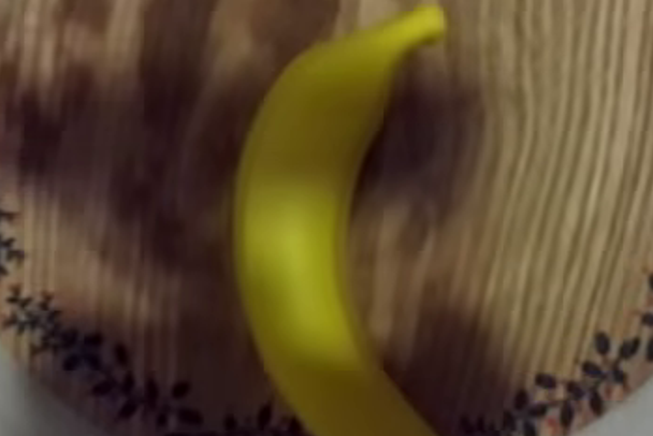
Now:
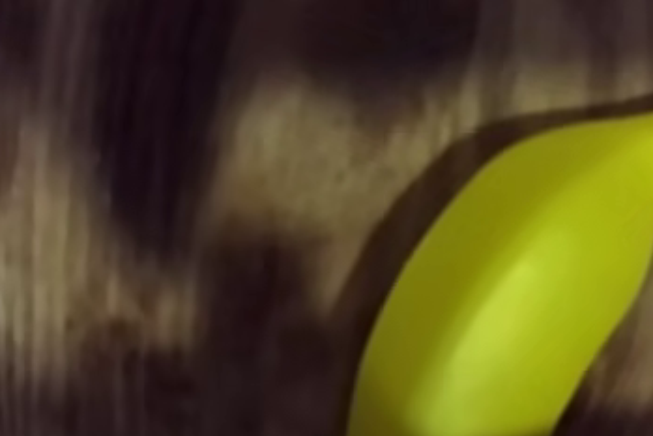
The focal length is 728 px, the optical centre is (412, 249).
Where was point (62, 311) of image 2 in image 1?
[110, 173]
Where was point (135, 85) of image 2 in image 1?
[162, 40]
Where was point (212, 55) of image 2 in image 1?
[203, 24]
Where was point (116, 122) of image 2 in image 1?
[151, 60]
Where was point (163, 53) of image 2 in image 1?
[178, 23]
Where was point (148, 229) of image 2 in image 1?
[165, 120]
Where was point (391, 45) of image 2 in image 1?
[296, 16]
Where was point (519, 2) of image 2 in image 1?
out of view
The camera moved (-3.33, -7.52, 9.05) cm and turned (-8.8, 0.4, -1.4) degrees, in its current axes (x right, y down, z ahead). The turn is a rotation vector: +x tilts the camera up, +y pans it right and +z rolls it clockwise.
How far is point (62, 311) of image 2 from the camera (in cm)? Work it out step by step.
In image 1: (110, 173)
Lens distortion: too large to triangulate
Depth by eye ≈ 13.1 cm
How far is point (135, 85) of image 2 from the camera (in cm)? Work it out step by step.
In image 1: (162, 40)
Lens distortion: too large to triangulate
Depth by eye ≈ 11.7 cm
